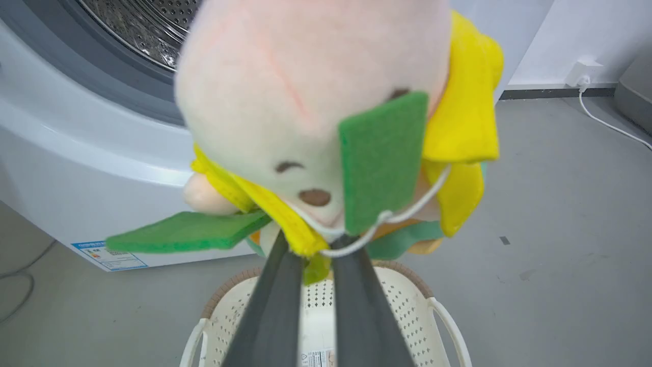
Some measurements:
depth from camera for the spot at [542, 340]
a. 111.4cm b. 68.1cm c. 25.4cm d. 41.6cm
d
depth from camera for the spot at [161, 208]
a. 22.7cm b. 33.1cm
b
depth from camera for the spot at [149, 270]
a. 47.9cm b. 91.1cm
a
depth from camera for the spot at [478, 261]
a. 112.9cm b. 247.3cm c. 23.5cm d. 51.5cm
d
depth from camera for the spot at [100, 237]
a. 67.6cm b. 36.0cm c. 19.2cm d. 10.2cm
b
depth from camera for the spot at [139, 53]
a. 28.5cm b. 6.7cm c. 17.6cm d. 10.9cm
a
